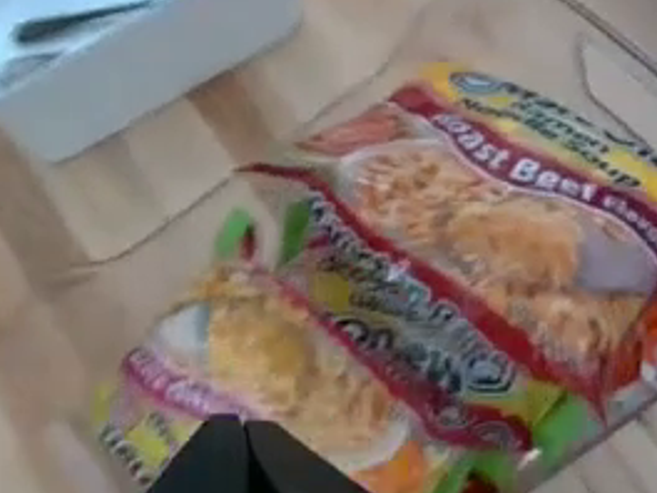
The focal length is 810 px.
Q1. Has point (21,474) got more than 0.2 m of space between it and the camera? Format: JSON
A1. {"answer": true}

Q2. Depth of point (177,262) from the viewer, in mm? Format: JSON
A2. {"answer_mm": 424}

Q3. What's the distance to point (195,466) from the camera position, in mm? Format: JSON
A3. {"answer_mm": 84}

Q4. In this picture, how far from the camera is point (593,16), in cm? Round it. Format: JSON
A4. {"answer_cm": 45}

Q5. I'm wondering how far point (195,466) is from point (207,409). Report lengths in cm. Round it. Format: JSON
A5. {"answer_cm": 22}

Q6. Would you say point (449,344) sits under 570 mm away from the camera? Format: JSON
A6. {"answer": true}

